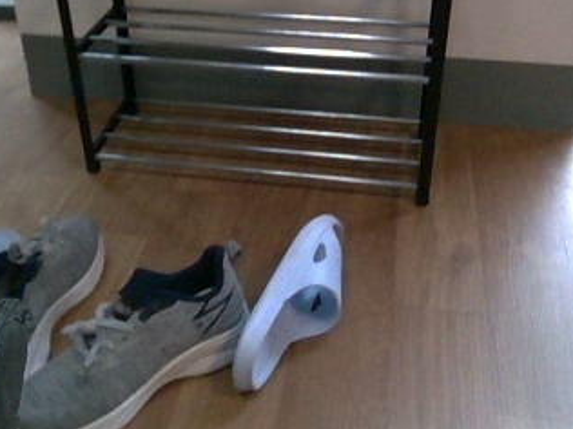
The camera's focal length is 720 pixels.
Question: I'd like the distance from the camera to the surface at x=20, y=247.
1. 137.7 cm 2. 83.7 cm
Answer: 2

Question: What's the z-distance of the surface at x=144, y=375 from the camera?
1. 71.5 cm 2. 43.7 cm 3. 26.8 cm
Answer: 1

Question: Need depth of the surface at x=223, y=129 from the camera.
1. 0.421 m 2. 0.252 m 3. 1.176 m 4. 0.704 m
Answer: 3

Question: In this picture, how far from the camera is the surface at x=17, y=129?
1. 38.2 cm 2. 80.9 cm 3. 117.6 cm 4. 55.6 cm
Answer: 3

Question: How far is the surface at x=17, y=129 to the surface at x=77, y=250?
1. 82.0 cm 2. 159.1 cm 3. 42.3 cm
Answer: 3

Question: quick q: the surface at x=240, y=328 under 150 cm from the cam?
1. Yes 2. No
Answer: 1

